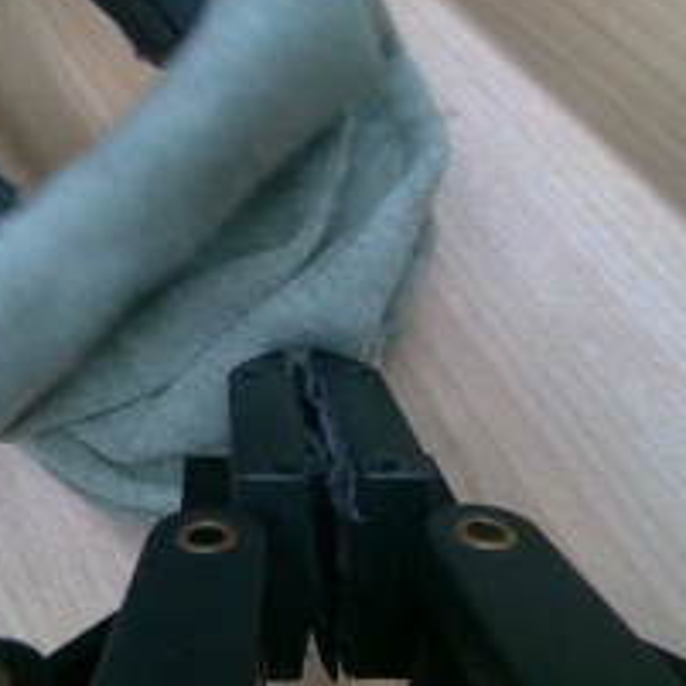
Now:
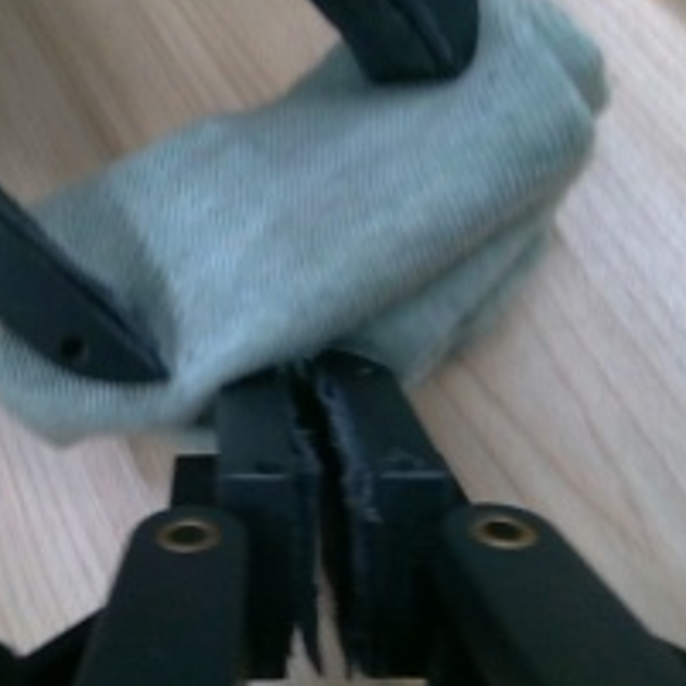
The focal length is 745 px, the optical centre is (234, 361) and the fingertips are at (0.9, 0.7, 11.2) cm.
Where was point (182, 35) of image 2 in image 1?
[75, 78]
